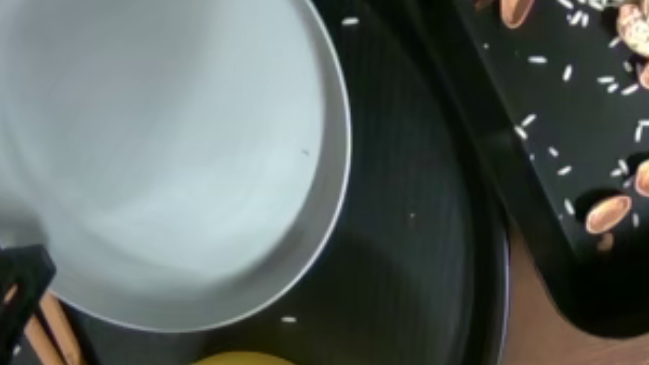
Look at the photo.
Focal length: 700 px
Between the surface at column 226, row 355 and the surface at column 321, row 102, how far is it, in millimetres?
130

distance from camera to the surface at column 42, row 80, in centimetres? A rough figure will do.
33

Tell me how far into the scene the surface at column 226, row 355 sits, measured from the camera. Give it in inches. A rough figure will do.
13

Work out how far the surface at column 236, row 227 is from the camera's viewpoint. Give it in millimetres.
324

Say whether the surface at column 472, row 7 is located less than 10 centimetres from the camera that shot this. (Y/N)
N

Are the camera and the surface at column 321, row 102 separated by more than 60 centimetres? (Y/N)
N

